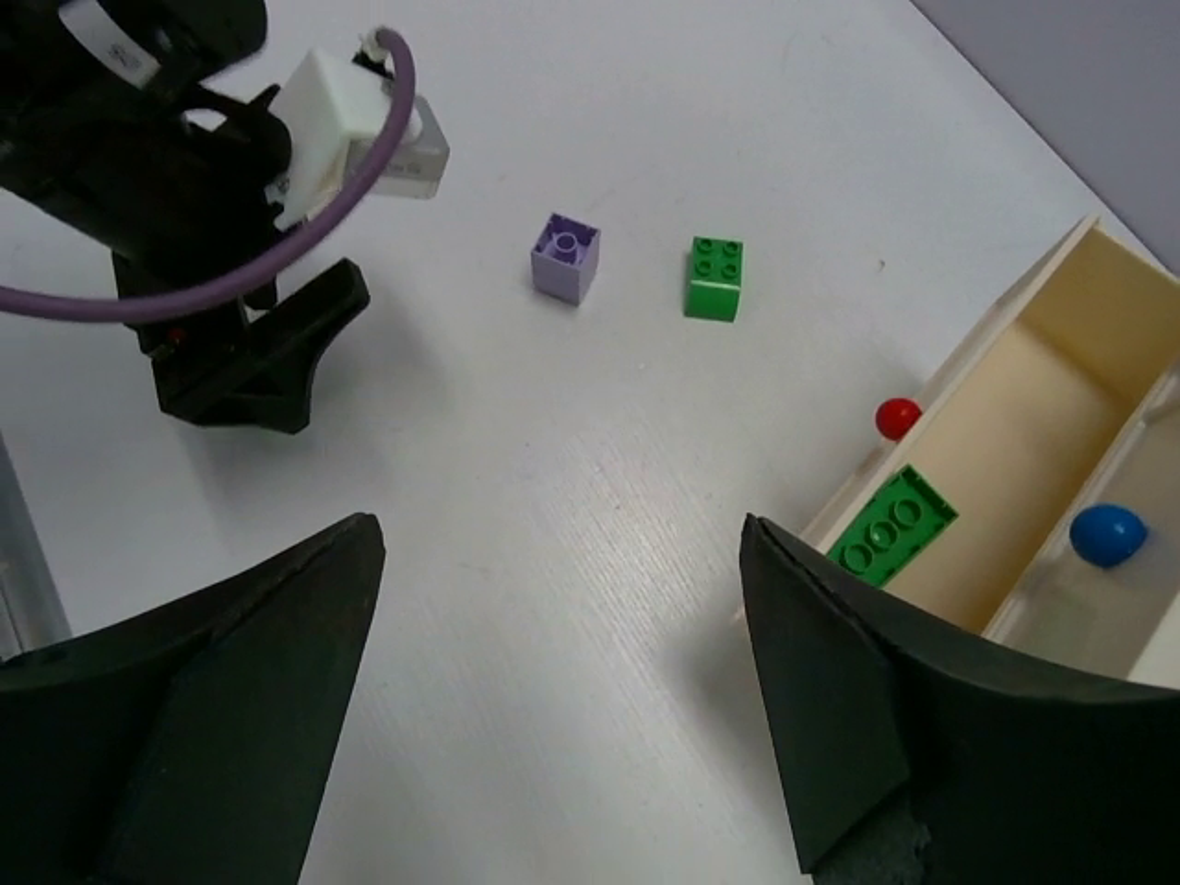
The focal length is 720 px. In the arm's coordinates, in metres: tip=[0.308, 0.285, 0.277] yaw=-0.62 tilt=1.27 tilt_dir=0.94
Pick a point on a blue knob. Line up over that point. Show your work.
Blue knob: at (1109, 533)
Where the gripper would land: (558, 661)
Error right in the picture ≈ 0.157 m
Error up in the picture ≈ 0.015 m
Picture right, in the arm's axes = (cos(yaw), sin(yaw)) = (cos(-0.62), sin(-0.62)) = (0.814, -0.581)
Picture up, in the arm's axes = (-sin(yaw), cos(yaw)) = (0.581, 0.814)
Move = error right × picture right + error up × picture up = 0.157 × (0.814, -0.581) + 0.015 × (0.581, 0.814) = (0.137, -0.079) m
Goal = tip + move = (0.308, 0.285) + (0.137, -0.079) = (0.445, 0.206) m
Distance to move = √(0.137² + (-0.079)²) = 0.158 m
Lined up to begin with (within 0.02 m)? 0.158 ≥ 0.02, so no
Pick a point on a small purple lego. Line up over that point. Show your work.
Small purple lego: at (563, 253)
Where the gripper would land: (558, 661)
Error right in the picture ≈ -0.002 m
Error up in the picture ≈ 0.227 m
Picture right, in the arm's axes = (cos(yaw), sin(yaw)) = (cos(-0.62), sin(-0.62)) = (0.814, -0.581)
Picture up, in the arm's axes = (-sin(yaw), cos(yaw)) = (0.581, 0.814)
Move = error right × picture right + error up × picture up = -0.002 × (0.814, -0.581) + 0.227 × (0.581, 0.814) = (0.130, 0.186) m
Goal = tip + move = (0.308, 0.285) + (0.130, 0.186) = (0.438, 0.471) m
Distance to move = √(0.130² + 0.186²) = 0.227 m
Lined up to begin with (within 0.02 m)? 0.227 ≥ 0.02, so no
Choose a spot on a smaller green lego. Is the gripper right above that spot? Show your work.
Smaller green lego: at (714, 262)
Where the gripper would land: (558, 661)
Error right in the picture ≈ 0.091 m
Error up in the picture ≈ 0.236 m
Picture right, in the arm's axes = (cos(yaw), sin(yaw)) = (cos(-0.62), sin(-0.62)) = (0.814, -0.581)
Picture up, in the arm's axes = (-sin(yaw), cos(yaw)) = (0.581, 0.814)
Move = error right × picture right + error up × picture up = 0.091 × (0.814, -0.581) + 0.236 × (0.581, 0.814) = (0.211, 0.139) m
Goal = tip + move = (0.308, 0.285) + (0.211, 0.139) = (0.519, 0.424) m
Distance to move = √(0.211² + 0.139²) = 0.253 m
Lined up (within 0.02 m)? 0.253 ≥ 0.02, so no
